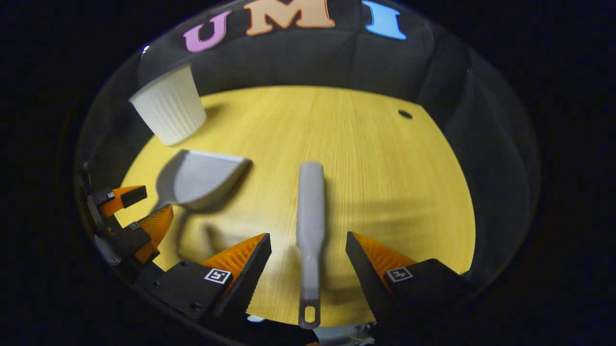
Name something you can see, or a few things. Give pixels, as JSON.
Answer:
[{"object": "broom", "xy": [310, 226]}]

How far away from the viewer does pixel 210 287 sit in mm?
54
